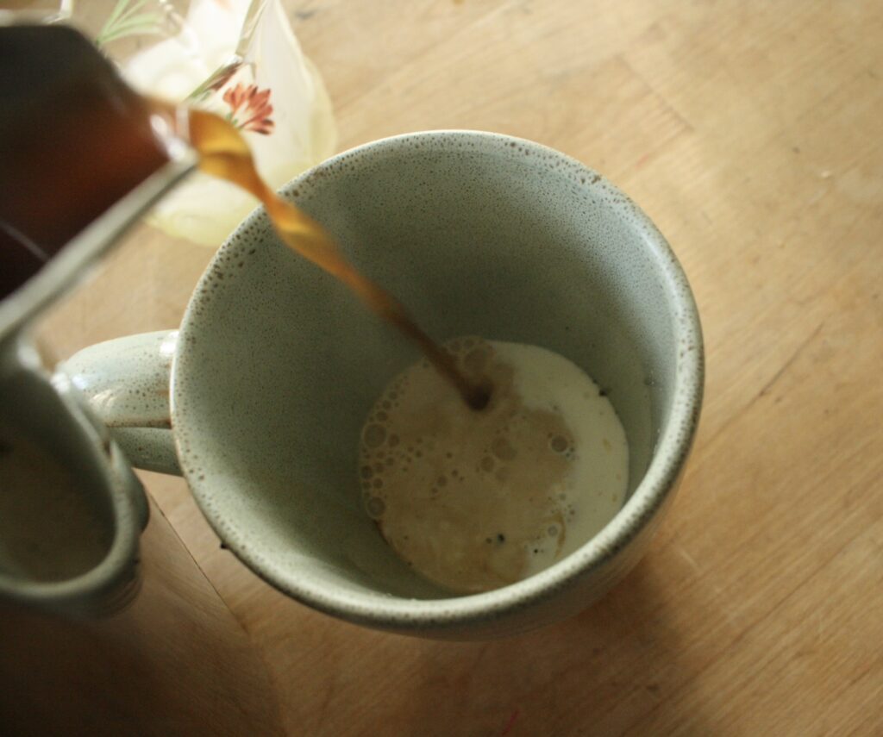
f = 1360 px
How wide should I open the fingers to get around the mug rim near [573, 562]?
approx. 8.3 cm

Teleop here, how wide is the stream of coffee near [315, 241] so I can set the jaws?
approx. 0.6 cm

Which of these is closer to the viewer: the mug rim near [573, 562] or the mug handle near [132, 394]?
the mug rim

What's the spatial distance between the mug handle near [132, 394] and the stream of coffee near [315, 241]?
approx. 4.5 cm

